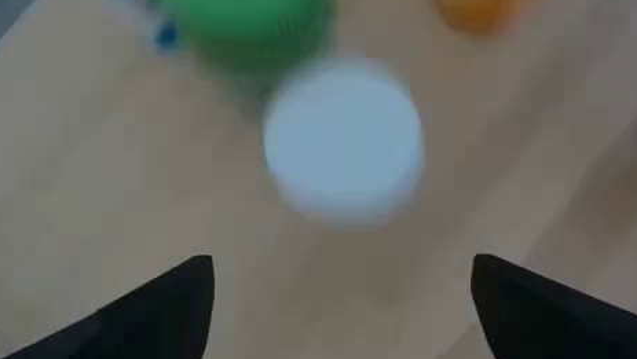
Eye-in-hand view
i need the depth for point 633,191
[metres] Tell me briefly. The distance from the camera to point 633,191 is 0.321 m.
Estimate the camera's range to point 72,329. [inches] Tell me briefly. Point 72,329 has a depth from the camera of 2.7 in.
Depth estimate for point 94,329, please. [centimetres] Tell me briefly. The estimated depth of point 94,329 from the camera is 6.7 cm.
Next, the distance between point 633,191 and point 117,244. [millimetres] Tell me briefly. The distance of point 633,191 from point 117,244 is about 373 mm.
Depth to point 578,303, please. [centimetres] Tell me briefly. From where the picture was taken, point 578,303 is about 7.7 cm away.
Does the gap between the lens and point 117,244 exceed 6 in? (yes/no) yes
